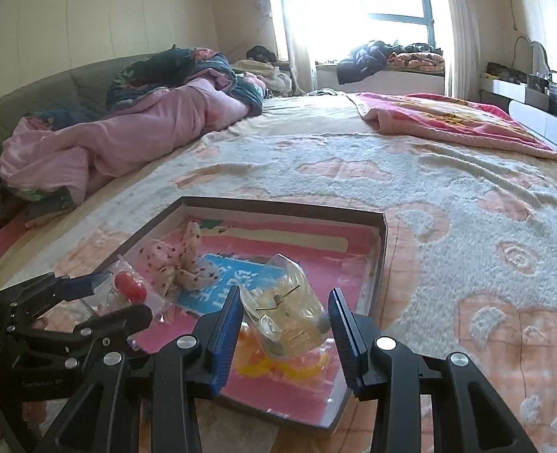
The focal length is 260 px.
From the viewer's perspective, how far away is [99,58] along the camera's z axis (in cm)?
114.9

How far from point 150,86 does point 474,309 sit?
1.404 metres

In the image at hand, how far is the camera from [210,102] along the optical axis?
32.69 inches

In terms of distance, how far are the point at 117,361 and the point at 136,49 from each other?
225.4cm

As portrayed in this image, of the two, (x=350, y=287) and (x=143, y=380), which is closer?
(x=143, y=380)

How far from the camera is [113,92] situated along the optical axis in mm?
881

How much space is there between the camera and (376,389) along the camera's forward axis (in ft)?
0.200

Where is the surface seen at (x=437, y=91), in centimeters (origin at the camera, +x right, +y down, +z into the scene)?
(162.1, -140.2, 198.4)

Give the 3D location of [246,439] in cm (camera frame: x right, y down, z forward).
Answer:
(-2.1, 13.5, 12.0)

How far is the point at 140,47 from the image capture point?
1442 millimetres

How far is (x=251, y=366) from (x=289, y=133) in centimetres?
68.9

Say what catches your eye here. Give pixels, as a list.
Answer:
- pale yellowish clear packet (288,311)

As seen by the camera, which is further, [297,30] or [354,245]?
[297,30]

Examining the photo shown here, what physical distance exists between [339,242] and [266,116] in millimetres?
946

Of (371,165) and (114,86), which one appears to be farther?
(114,86)

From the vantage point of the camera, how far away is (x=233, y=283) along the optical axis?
0.257m

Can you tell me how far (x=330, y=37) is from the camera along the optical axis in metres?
2.386

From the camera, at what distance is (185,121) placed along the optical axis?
775mm
